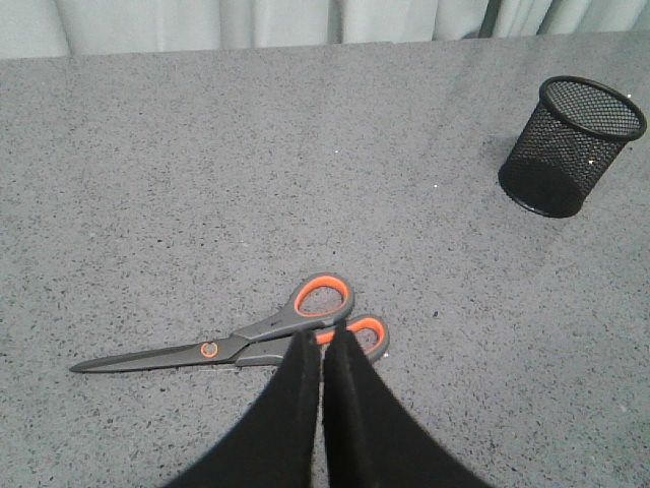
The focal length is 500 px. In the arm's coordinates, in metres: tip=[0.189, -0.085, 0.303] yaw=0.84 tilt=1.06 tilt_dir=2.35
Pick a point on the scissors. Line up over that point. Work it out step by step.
Scissors: at (258, 345)
Spot straight below the gripper: below the picture
Error right in the picture ≈ -0.017 m
Error up in the picture ≈ 0.099 m
Picture right, in the arm's axes = (cos(yaw), sin(yaw)) = (cos(0.84), sin(0.84)) = (0.667, 0.745)
Picture up, in the arm's axes = (-sin(yaw), cos(yaw)) = (-0.745, 0.667)
Move = error right × picture right + error up × picture up = -0.017 × (0.667, 0.745) + 0.099 × (-0.745, 0.667) = (-0.085, 0.053) m
Target = tip + move = (0.189, -0.085) + (-0.085, 0.053) = (0.104, -0.032) m
Length of the move = √((-0.085)² + 0.053²) = 0.100 m
Already lined up (within 0.02 m)? 0.100 ≥ 0.02, so no
